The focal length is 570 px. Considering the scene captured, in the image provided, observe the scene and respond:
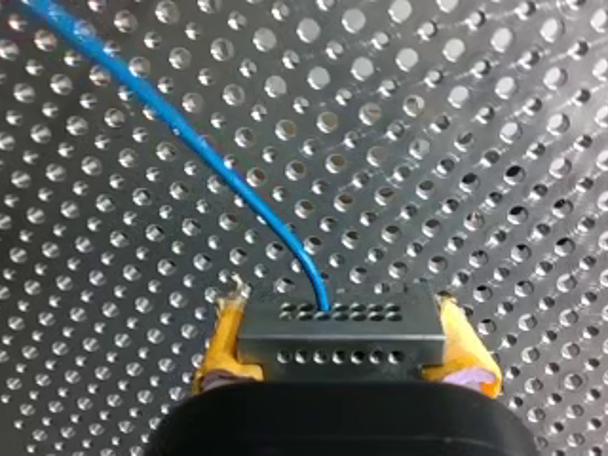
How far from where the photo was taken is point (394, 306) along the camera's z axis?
12.1 cm

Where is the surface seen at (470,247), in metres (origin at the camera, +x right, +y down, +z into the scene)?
(0.082, 0.010, 0.278)

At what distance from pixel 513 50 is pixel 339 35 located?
0.246 feet

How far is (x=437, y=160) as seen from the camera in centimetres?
26.5

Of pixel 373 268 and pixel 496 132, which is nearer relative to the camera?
pixel 496 132

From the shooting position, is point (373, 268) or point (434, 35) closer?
point (434, 35)

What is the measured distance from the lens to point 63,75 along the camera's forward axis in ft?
0.91

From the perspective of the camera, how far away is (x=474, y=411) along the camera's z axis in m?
0.08

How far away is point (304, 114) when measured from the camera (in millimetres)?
266

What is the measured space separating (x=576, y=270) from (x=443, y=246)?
6.6cm

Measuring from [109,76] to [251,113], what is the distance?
7.0 centimetres

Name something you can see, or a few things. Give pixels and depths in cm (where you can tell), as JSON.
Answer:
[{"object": "blue cable", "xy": [213, 154]}, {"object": "dark grey connector", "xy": [341, 329], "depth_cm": 11.4}]

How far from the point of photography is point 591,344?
288mm

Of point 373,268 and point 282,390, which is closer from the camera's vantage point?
point 282,390

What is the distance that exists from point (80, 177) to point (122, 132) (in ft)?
0.12

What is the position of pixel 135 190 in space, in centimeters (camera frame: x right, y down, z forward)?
(-8.5, -1.9, 29.4)

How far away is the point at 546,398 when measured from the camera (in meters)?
0.30

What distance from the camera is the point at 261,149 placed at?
0.904 ft
